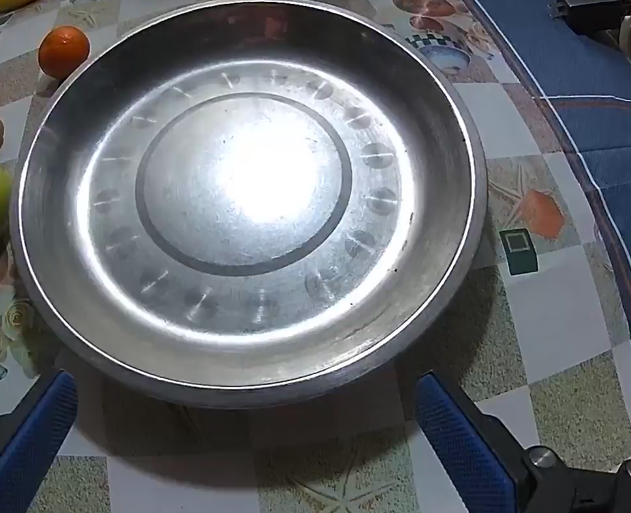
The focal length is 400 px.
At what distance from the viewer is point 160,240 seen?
188 mm

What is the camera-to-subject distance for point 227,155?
208 mm

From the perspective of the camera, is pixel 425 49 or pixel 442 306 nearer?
pixel 442 306

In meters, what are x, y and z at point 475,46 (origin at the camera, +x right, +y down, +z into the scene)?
(0.128, -0.156, 0.257)

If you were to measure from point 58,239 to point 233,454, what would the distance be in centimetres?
13.4

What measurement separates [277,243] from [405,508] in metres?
0.14

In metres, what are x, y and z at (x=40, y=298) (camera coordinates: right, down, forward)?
(-0.115, 0.018, 0.139)

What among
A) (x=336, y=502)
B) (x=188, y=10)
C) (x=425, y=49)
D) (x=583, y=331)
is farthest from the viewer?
(x=425, y=49)

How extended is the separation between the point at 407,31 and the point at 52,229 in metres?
0.27

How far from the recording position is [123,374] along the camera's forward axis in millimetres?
132

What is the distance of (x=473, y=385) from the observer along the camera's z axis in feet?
0.56

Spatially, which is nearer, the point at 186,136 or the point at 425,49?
the point at 186,136

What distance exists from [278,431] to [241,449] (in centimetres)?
1.8

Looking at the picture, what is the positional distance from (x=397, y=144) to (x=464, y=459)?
0.17 metres

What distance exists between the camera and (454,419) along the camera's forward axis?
9.0 cm

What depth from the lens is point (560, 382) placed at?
0.17 metres

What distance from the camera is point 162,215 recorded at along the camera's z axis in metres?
0.19

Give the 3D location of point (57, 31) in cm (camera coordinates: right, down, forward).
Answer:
(-17.4, -16.4, 20.7)

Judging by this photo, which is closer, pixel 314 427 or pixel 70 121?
pixel 314 427

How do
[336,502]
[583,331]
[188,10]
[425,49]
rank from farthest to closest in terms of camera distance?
[425,49] > [188,10] > [583,331] > [336,502]

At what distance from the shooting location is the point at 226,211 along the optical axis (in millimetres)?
196

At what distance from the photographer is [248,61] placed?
234 mm

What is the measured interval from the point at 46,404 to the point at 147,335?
89mm
